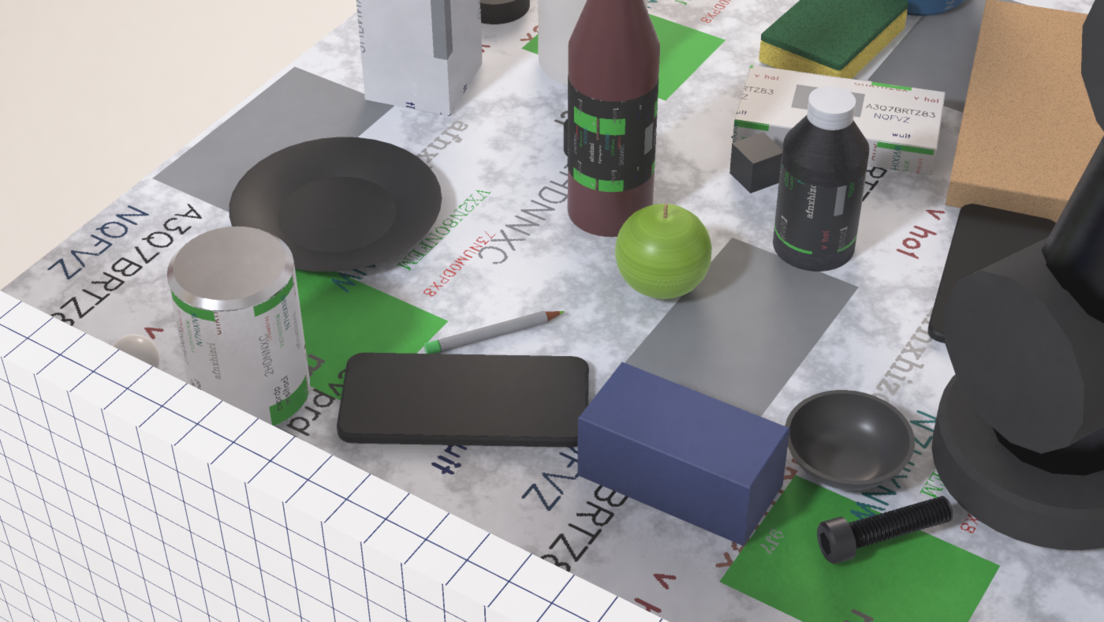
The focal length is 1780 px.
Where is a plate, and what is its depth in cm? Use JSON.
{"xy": [339, 201], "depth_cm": 125.2}
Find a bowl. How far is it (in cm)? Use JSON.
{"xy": [849, 439], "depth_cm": 108.3}
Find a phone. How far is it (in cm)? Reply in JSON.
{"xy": [463, 399], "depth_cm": 110.3}
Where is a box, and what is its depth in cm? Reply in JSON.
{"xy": [878, 114], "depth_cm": 129.2}
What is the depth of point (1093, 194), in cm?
89.7
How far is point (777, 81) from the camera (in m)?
1.32
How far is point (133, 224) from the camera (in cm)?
124.1
